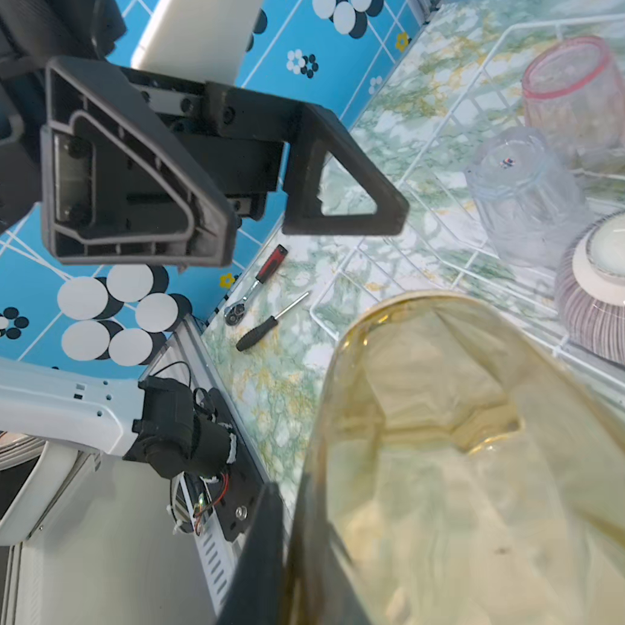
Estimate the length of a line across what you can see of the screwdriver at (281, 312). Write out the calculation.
Actual size ≈ 13.7 cm
Edges: (236, 349), (309, 291)
Size in pixels = sqrt((309 - 236)^2 + (349 - 291)^2) = 93 px
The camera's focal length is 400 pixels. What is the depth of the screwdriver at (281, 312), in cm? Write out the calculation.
Distance = focal length * actual size / size in pixels = 400 * 13.7 / 93 = 58.9 cm
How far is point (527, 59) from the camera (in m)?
0.52
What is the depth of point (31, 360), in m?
0.70
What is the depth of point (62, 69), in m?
0.12
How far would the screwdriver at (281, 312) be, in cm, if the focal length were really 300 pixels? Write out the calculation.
Distance = focal length * actual size / size in pixels = 300 * 13.7 / 93 = 44.2 cm
